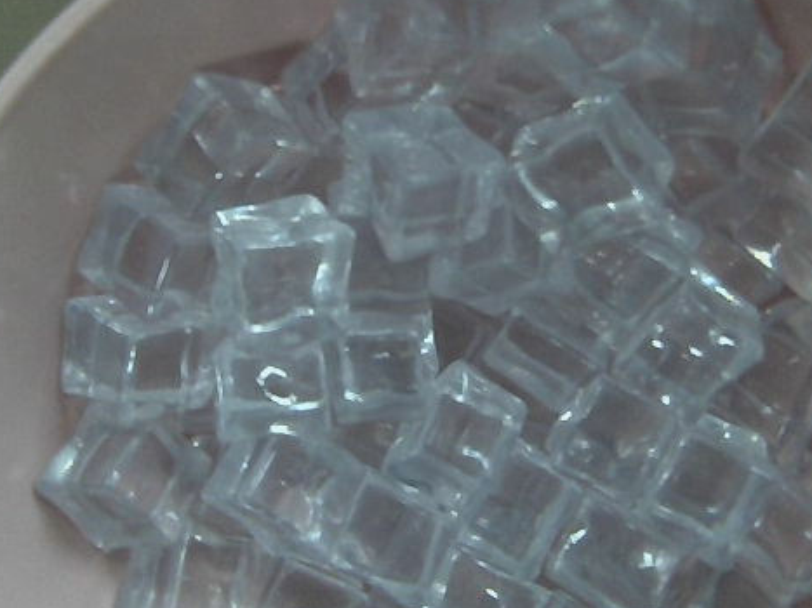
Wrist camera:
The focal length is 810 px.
Operator: width of the ice at (x=230, y=150), in mm?
Robot: 26 mm.
Operator: what is distance of the ice at (x=230, y=150) to the camera
Use mm.
Robot: 160 mm.
